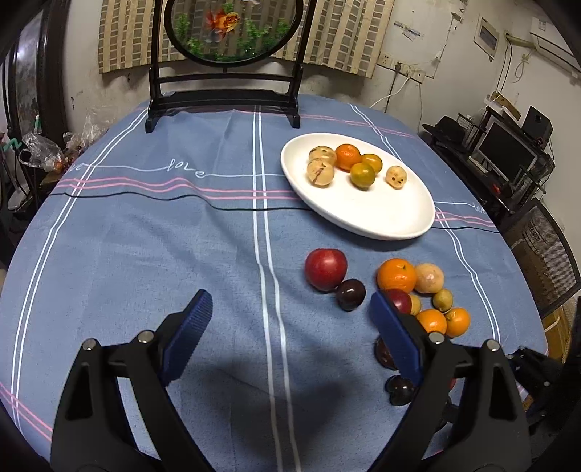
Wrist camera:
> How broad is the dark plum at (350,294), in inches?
Looks like 1.2 inches.
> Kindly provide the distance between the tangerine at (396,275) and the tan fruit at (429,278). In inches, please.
Close to 1.8 inches.
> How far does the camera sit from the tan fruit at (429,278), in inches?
8.3 inches from the camera.
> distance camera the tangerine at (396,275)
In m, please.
I'd estimate 0.206 metres.
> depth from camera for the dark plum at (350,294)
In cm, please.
The dark plum at (350,294) sits about 19.0 centimetres away.
